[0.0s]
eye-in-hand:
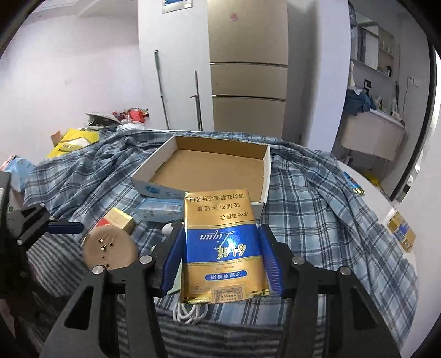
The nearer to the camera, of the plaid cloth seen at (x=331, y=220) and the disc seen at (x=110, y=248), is the disc.
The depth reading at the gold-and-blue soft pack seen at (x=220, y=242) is 10.8 cm.
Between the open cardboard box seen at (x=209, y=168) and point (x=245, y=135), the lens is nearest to the open cardboard box seen at (x=209, y=168).
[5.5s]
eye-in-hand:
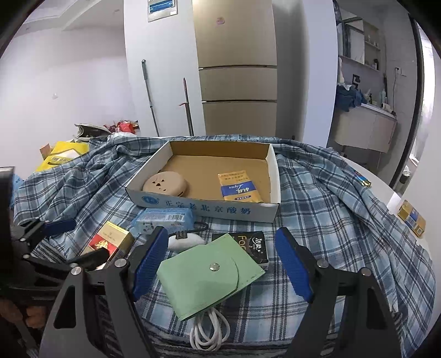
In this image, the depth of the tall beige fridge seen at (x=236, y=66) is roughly 91.2 cm.
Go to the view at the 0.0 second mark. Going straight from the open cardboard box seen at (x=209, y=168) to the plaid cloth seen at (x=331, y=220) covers 26.7 cm.
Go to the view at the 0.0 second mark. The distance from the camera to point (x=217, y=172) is 36.0 cm.
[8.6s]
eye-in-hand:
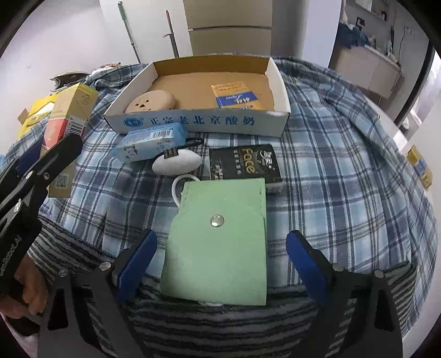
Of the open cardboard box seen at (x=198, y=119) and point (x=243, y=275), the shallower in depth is point (x=243, y=275).
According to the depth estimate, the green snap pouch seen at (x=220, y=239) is 11.1 cm from the camera.
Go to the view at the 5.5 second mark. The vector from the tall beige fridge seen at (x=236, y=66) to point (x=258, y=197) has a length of 103.5 cm.
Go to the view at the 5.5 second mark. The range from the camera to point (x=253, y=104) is 106.0 cm.
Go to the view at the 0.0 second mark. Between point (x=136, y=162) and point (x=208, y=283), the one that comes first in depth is point (x=208, y=283).
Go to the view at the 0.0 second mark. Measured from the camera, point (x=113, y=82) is 220.4 cm away.
